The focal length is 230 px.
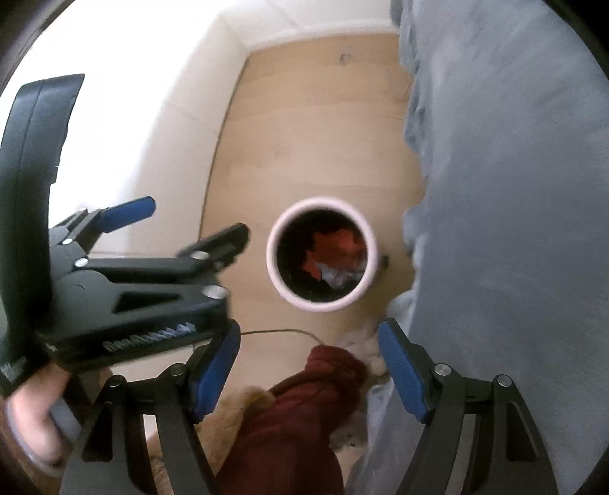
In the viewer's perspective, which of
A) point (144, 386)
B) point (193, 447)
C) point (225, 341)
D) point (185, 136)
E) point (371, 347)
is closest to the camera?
point (193, 447)

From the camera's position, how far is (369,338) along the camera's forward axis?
48.7 cm

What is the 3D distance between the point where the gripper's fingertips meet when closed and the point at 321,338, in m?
0.45

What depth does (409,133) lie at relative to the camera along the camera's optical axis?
12.64 inches

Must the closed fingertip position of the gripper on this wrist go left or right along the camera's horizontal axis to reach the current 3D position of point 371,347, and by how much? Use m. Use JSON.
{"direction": "right", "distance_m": 0.138}

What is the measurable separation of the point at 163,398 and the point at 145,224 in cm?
63.4

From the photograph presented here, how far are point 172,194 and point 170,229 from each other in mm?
105

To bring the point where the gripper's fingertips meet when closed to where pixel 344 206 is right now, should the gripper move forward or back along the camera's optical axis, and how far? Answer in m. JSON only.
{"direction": "forward", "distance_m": 0.221}

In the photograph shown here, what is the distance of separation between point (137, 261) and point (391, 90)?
2.279 feet

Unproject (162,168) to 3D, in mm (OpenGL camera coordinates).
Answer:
(-416, 267, -538)

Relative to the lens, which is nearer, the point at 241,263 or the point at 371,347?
the point at 371,347

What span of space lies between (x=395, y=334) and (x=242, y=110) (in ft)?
2.64

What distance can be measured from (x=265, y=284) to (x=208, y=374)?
533 mm

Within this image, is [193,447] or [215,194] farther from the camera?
[215,194]

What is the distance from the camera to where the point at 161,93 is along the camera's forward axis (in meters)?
0.44

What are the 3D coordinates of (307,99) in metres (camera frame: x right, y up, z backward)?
(-0.002, 0.472, -0.566)

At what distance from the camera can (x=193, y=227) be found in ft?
2.33

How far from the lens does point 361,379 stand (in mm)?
469

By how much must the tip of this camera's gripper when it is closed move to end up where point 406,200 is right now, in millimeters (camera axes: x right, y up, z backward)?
(223, 175, -360)

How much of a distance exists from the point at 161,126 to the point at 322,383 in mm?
763

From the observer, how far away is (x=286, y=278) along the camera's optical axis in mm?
441

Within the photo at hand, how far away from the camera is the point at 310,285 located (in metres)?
0.51

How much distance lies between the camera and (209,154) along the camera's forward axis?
70.5 cm

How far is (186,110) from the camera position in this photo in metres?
0.55

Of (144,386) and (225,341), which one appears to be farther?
(225,341)

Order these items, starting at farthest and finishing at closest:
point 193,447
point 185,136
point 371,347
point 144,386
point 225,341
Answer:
1. point 185,136
2. point 371,347
3. point 225,341
4. point 144,386
5. point 193,447

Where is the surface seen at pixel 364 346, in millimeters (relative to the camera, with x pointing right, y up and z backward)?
(125, -190, -489)
